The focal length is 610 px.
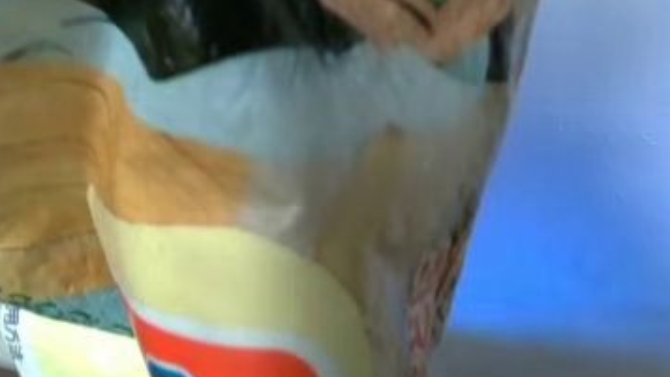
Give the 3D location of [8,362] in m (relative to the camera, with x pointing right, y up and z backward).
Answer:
(-0.255, -0.137, -0.458)

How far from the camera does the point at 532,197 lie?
0.225 m

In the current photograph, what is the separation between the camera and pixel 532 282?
0.246 meters

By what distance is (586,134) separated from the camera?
206mm

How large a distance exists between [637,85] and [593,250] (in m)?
0.066

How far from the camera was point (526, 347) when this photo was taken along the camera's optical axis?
0.265 metres

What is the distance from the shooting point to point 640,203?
214 millimetres

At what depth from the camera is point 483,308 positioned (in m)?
0.261

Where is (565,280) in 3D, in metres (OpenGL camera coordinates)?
(0.088, -0.035, -0.241)

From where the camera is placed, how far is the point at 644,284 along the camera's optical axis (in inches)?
9.11

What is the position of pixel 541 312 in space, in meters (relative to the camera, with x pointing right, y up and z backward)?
(0.083, -0.050, -0.253)

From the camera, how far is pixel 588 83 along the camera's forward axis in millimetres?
196

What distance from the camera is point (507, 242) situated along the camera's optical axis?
0.239 metres
